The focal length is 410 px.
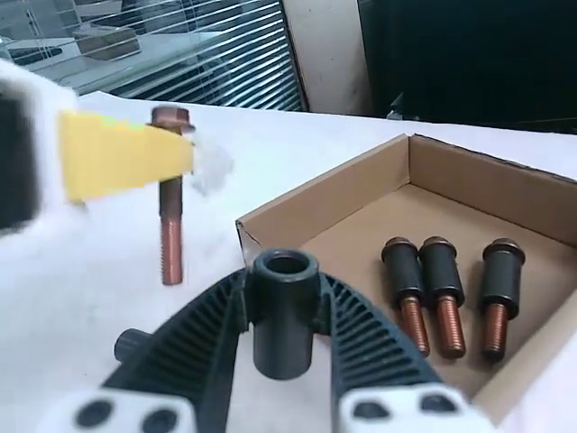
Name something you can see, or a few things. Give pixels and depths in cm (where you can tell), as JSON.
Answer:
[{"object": "dark sleeve", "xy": [283, 311], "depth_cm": 11.4}, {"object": "small dark cylinder", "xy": [132, 345]}, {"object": "bolt", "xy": [171, 217], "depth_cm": 16.5}]

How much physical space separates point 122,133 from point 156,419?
81 millimetres

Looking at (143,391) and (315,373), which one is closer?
(143,391)

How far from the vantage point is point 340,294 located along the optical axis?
113 millimetres

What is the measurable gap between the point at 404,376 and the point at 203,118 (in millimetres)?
463

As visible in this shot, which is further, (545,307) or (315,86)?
(315,86)

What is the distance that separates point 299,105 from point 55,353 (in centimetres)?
94.9

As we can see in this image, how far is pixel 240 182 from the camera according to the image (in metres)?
0.36

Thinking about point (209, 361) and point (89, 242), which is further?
point (89, 242)

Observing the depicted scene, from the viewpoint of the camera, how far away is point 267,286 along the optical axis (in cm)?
11.2

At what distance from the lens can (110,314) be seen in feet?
0.81

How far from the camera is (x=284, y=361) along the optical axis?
12.2cm

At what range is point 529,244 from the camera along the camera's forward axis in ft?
0.82

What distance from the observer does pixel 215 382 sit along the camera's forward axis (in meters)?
0.09

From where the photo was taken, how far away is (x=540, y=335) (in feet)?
0.51

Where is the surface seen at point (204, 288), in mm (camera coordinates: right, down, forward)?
(-58, 45, 257)

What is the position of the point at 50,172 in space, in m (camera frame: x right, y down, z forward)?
(-0.062, -0.011, 0.103)

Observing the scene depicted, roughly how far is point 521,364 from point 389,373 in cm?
9.2
